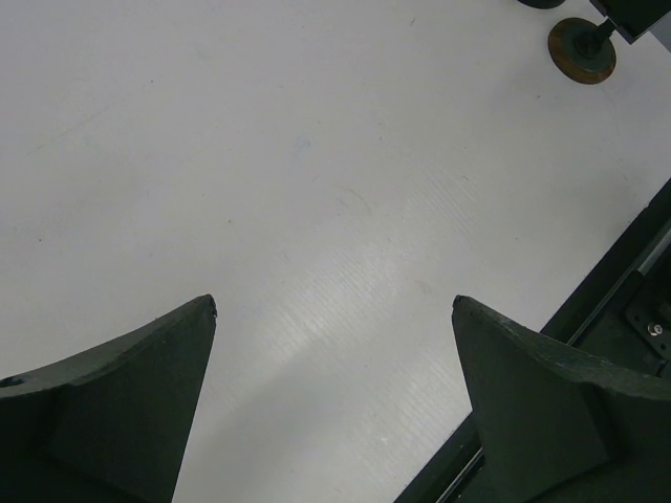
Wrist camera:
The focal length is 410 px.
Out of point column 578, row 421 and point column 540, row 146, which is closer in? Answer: Point column 578, row 421.
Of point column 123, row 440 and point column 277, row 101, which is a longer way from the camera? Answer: Point column 277, row 101.
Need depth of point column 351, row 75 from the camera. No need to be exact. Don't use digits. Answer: Seventeen inches.
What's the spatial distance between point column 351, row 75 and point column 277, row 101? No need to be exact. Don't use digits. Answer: Three inches.
